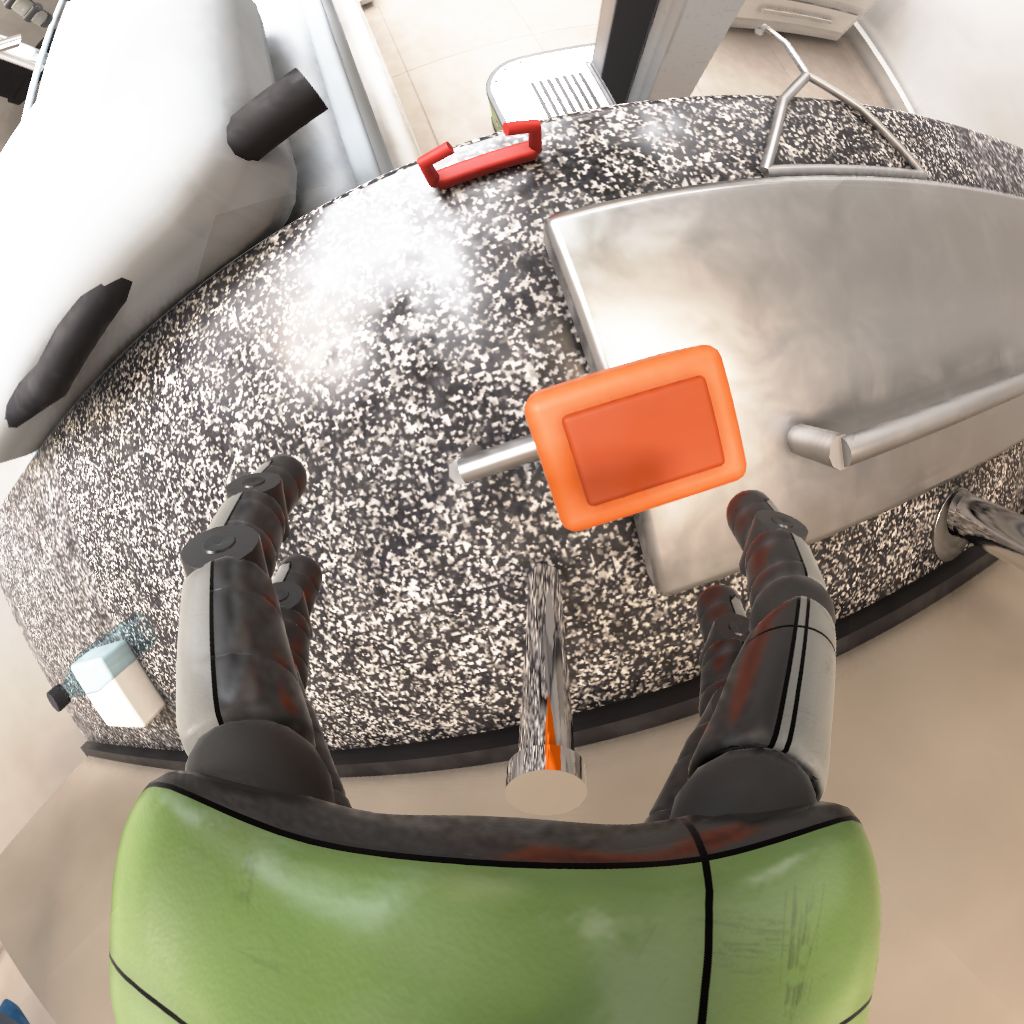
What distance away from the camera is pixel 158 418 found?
1.236 ft

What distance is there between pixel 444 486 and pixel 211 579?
0.321 m

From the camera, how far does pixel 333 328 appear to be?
345 mm

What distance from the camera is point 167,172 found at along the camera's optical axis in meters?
0.192

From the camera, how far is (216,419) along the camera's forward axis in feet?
1.227

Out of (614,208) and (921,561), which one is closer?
(614,208)

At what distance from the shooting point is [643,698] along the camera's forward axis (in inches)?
16.92

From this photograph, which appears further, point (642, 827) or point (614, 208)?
point (614, 208)

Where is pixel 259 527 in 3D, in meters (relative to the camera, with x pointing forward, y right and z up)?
(0.086, -0.056, -0.003)

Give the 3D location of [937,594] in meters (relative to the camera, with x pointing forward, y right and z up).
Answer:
(0.352, 0.524, -0.102)

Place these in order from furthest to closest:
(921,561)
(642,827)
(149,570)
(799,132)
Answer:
(149,570) → (921,561) → (799,132) → (642,827)

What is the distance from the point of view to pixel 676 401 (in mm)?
182

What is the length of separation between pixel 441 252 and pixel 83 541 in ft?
2.155

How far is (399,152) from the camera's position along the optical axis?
47.7cm

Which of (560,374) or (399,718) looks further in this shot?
(399,718)

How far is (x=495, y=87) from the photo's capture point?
748 mm

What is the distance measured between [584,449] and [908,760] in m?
0.395

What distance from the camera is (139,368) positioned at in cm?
36.0

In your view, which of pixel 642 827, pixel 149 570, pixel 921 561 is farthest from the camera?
pixel 149 570

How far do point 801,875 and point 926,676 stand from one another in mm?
498

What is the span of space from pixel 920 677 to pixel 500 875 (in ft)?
1.690

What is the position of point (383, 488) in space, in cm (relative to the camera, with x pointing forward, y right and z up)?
(38.5, -11.6, 2.1)

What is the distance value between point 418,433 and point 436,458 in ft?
0.088
